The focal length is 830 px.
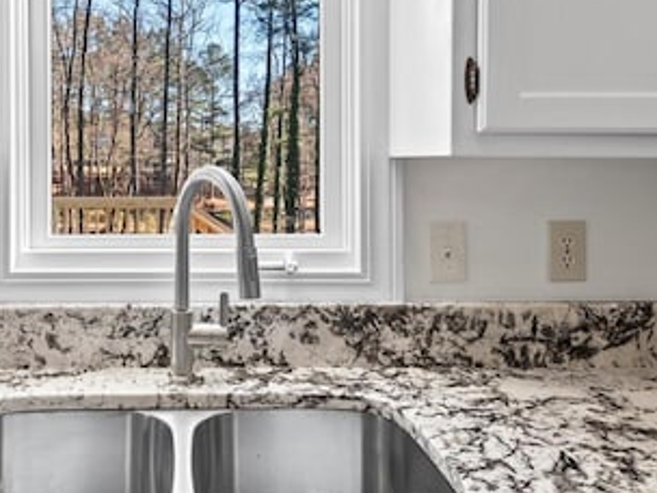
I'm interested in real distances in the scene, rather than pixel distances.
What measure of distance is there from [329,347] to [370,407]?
0.20 meters

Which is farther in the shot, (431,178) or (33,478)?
(431,178)

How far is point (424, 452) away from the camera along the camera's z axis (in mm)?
1204

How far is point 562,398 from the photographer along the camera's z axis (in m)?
1.40

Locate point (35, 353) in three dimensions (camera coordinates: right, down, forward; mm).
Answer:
(-521, 193, 1432)

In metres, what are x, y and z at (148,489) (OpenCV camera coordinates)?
(-0.29, 0.39, 1.33)

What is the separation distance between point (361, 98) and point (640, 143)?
1.56ft

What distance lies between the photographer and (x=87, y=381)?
4.48ft

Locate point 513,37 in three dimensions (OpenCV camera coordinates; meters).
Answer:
(0.26, -0.30, 1.24)

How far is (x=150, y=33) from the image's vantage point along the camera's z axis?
5.17 feet

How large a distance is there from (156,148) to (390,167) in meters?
0.46

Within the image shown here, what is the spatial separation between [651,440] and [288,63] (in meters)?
0.89

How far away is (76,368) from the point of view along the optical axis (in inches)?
56.7

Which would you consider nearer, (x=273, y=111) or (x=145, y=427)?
(x=145, y=427)

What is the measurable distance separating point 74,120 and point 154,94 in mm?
167

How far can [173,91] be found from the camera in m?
1.60

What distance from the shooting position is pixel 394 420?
4.31ft

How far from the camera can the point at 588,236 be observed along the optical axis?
5.37 feet

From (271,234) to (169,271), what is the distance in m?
0.22

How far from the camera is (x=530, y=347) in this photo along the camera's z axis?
1.59 meters

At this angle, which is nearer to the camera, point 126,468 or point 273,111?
point 126,468
